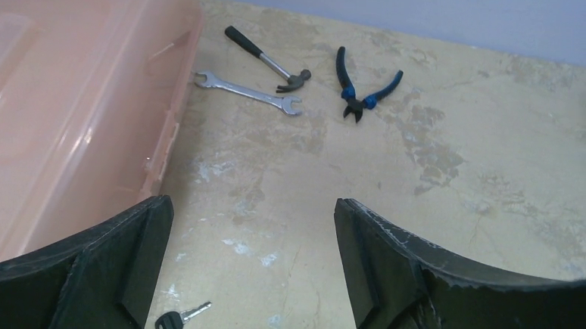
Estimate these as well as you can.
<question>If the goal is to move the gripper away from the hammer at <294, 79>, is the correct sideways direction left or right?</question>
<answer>left</answer>
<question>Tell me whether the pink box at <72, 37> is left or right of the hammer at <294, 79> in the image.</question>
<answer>left</answer>
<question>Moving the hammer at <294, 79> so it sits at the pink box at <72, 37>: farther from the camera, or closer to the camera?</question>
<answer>closer</answer>
